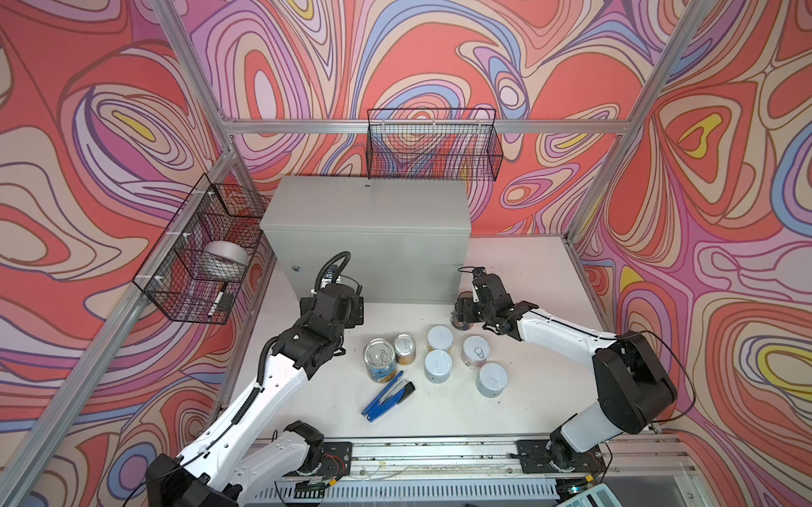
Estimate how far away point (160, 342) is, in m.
0.700
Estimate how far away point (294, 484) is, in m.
0.713
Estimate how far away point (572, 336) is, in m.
0.536
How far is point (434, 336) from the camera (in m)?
0.901
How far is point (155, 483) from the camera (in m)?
0.378
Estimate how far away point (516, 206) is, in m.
1.193
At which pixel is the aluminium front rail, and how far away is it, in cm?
(389, 472), 73.4 cm
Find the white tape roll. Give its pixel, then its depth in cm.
(218, 258), 70.3 cm
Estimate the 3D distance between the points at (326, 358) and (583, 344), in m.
0.437
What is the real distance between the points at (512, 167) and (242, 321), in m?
1.054
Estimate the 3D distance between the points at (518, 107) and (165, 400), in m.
1.197
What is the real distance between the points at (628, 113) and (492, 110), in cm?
40.5
